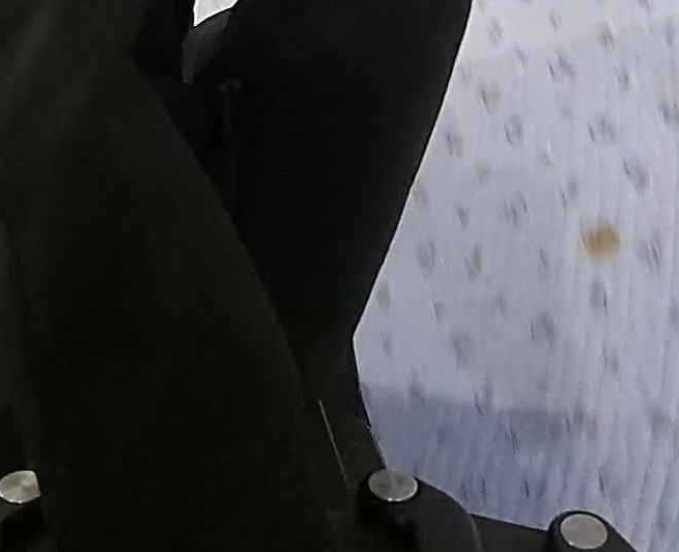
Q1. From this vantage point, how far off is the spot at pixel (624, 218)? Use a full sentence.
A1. The depth of the spot at pixel (624, 218) is 285 mm.

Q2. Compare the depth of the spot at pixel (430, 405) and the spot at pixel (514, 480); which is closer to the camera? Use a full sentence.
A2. Comparing the spot at pixel (430, 405) with the spot at pixel (514, 480), the nearer to the camera is the spot at pixel (514, 480).

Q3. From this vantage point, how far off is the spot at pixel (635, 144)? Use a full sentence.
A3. In camera coordinates, the spot at pixel (635, 144) has a depth of 289 mm.

